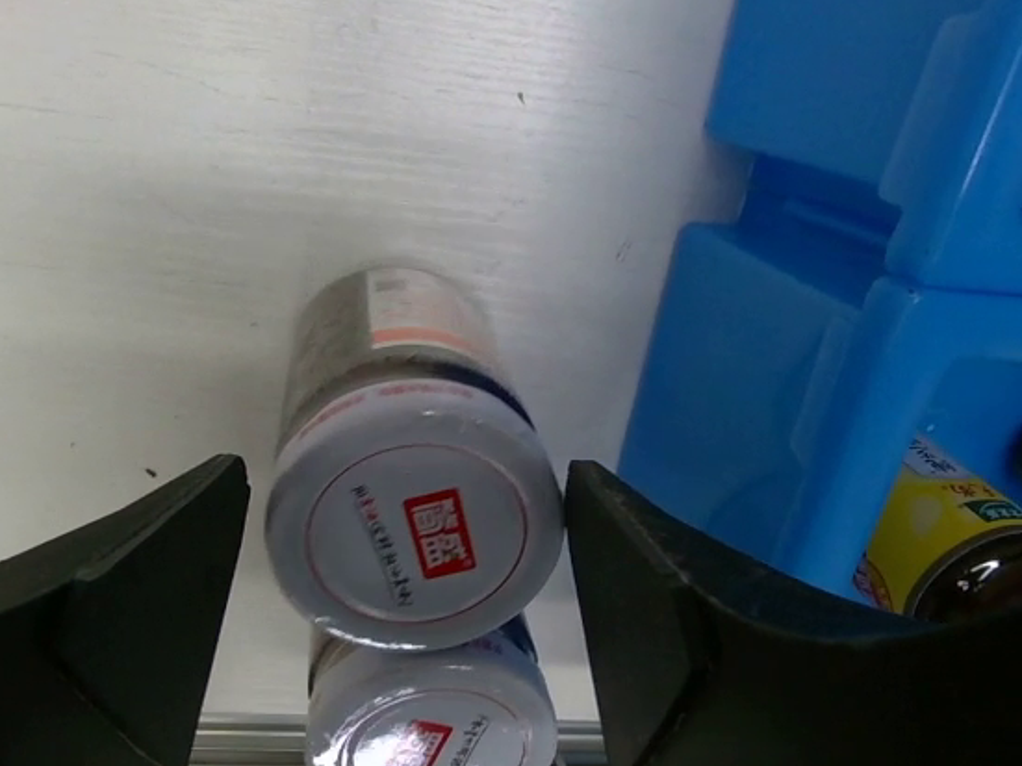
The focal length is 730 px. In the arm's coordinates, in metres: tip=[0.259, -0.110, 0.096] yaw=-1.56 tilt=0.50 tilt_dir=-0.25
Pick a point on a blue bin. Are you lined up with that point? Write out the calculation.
Blue bin: at (843, 321)
Going straight down, the gripper lands at: (401, 474)
Offset right in the image ≈ 0.078 m
Offset up in the image ≈ 0.035 m
Image right, in the arm's axes = (cos(yaw), sin(yaw)) = (cos(-1.56), sin(-1.56)) = (0.011, -1.000)
Image up, in the arm's axes = (-sin(yaw), cos(yaw)) = (1.000, 0.011)
Move = offset right × image right + offset up × image up = 0.078 × (0.011, -1.000) + 0.035 × (1.000, 0.011) = (0.036, -0.078) m
New position = tip + move = (0.259, -0.110) + (0.036, -0.078) = (0.295, -0.188) m
Length of the move = √(0.036² + (-0.078)²) = 0.086 m
Lined up (within 0.02 m)? 0.086 ≥ 0.02, so no
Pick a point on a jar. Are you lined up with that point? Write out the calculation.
Jar: at (414, 529)
Going straight down, the gripper lands at: (401, 474)
Offset right in the image ≈ 0.001 m
Offset up in the image ≈ -0.007 m
Image right, in the arm's axes = (cos(yaw), sin(yaw)) = (cos(-1.56), sin(-1.56)) = (0.011, -1.000)
Image up, in the arm's axes = (-sin(yaw), cos(yaw)) = (1.000, 0.011)
Move = offset right × image right + offset up × image up = 0.001 × (0.011, -1.000) + (-0.007) × (1.000, 0.011) = (-0.007, -0.001) m
New position = tip + move = (0.259, -0.110) + (-0.007, -0.001) = (0.252, -0.111) m
Length of the move = √((-0.007)² + (-0.001)²) = 0.007 m
Lined up (within 0.02 m)? 0.007 < 0.02, so yes
